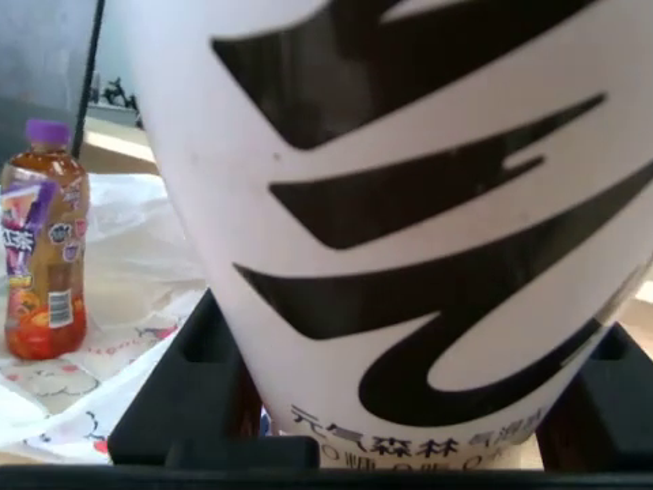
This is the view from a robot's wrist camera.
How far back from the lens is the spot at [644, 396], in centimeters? 7.0
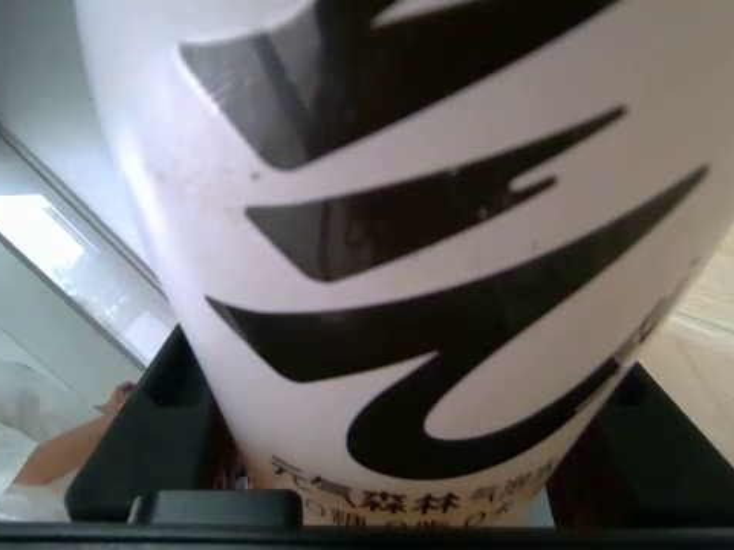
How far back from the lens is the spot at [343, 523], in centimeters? 7.9
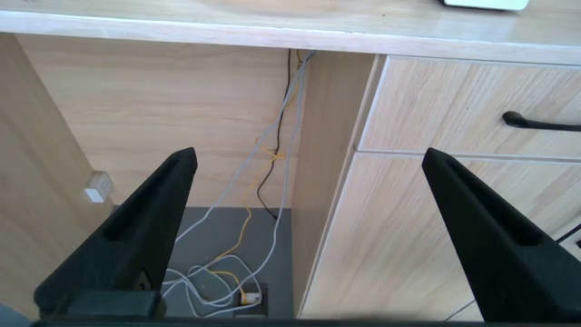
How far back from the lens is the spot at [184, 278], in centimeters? 107.5
